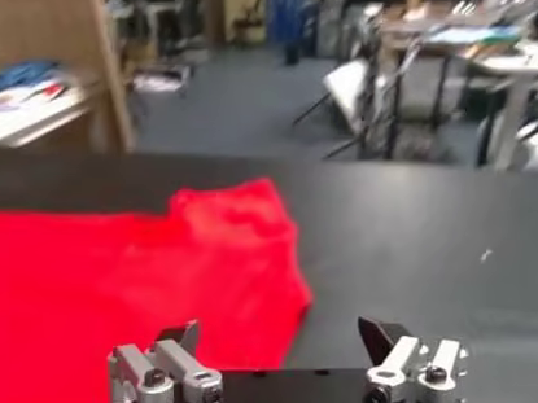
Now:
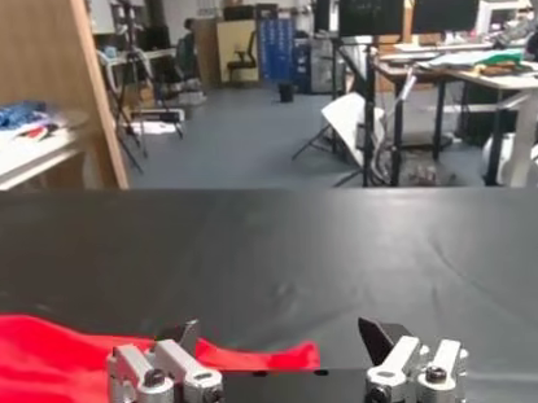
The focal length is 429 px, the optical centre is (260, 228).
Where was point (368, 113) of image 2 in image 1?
[368, 85]
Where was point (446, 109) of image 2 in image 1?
[448, 82]
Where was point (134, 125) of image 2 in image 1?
[136, 81]
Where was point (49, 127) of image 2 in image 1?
[64, 85]
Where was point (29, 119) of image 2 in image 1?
[44, 77]
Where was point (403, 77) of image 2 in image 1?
[404, 50]
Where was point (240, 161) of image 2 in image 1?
[241, 124]
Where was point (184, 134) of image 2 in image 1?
[186, 93]
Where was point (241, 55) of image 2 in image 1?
[248, 11]
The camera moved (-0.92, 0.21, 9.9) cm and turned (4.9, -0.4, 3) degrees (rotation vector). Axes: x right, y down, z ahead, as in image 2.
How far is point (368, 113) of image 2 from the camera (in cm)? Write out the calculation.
Same point in image 1: (368, 85)
Lens distortion: small
With the camera's turn undone = (368, 85) rotated by (-4.9, 0.4, -3) degrees = (362, 119)
Shift in x = 362 − 368 = -6 px, too small to triangulate
Depth by eye ≈ 217.3 cm
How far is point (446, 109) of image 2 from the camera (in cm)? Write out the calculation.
Same point in image 1: (448, 82)
Lens distortion: small
With the camera's turn undone = (448, 82) rotated by (-4.9, 0.4, -3) degrees = (440, 112)
Shift in x = 440 − 446 = -6 px, too small to triangulate
Depth by eye ≈ 370.9 cm
